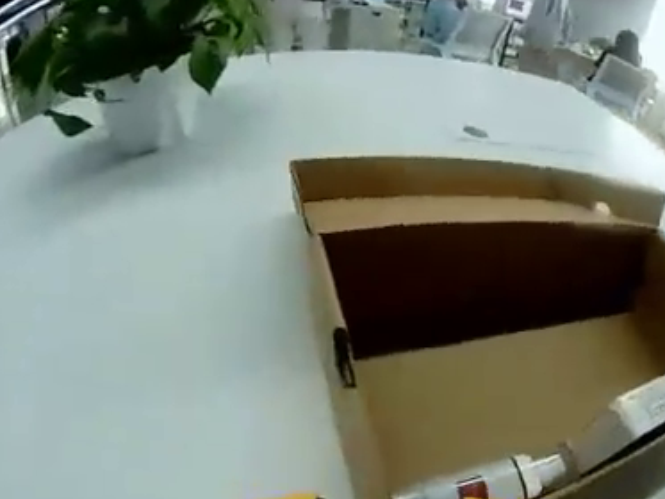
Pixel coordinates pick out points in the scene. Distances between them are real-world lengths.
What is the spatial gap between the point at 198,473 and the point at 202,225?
23.1cm

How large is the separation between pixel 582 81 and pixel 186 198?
3359 mm

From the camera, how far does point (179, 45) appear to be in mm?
377

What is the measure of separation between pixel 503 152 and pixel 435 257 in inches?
14.45

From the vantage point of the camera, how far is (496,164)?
364 millimetres

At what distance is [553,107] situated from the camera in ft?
2.427

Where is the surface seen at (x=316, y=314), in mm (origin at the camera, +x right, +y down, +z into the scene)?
(-12, 47, 270)

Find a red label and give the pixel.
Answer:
[482,487]

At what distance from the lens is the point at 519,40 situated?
122.77 inches

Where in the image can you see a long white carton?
(656, 394)

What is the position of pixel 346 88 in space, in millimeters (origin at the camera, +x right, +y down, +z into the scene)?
(16, -305, 663)

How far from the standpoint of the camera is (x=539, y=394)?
214 mm

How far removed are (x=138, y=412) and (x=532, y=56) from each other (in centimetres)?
413.5

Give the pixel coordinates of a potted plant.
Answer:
(141,24)

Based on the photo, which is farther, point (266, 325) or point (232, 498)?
point (266, 325)

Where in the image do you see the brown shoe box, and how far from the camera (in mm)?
[510,380], 224 mm

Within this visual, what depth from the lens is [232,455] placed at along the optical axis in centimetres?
19.2

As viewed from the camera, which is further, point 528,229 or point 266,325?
point 266,325

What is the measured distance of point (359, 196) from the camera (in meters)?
0.348

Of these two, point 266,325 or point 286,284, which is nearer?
point 266,325

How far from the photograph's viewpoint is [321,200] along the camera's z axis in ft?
1.120
